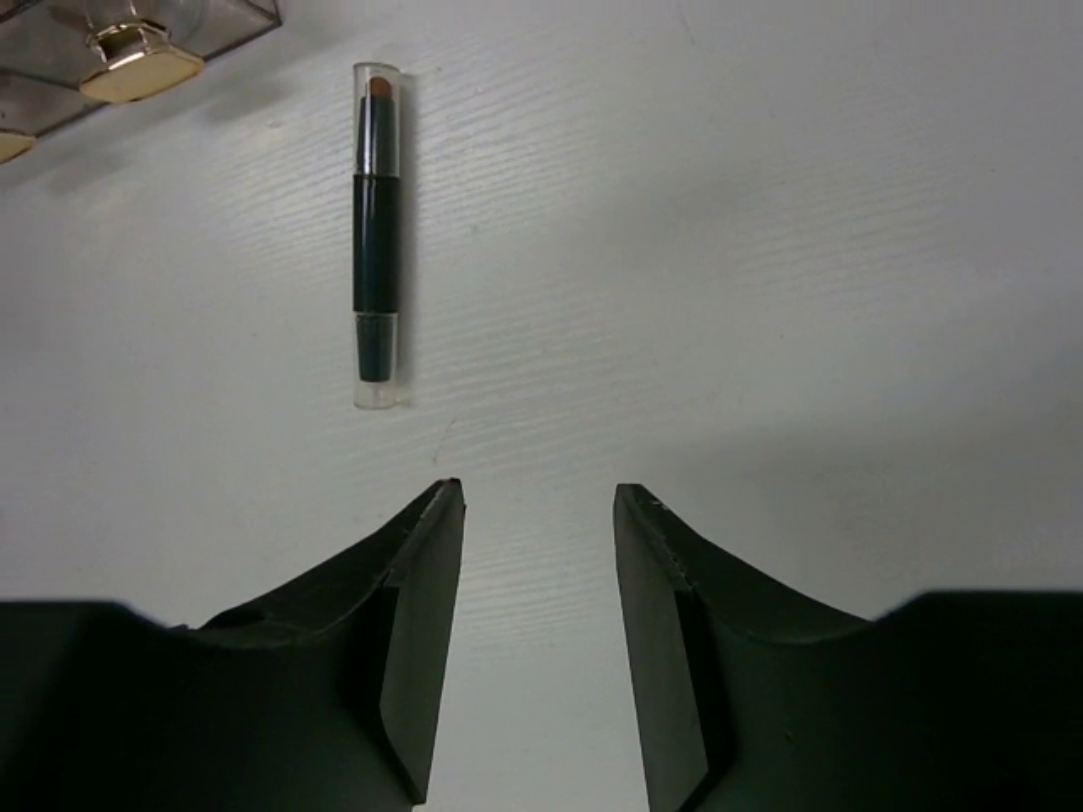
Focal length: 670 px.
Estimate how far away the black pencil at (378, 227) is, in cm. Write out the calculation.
Physical size ≈ 12.2 cm
Edge pixels: (378, 65), (378, 408)
Apparent size = 408 - 65 = 343 px
Distance = focal length * physical size / apparent size = 670 * 12.2 / 343 = 23.8 cm
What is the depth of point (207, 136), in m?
0.256
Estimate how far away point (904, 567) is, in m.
0.231
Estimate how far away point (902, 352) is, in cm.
21.7
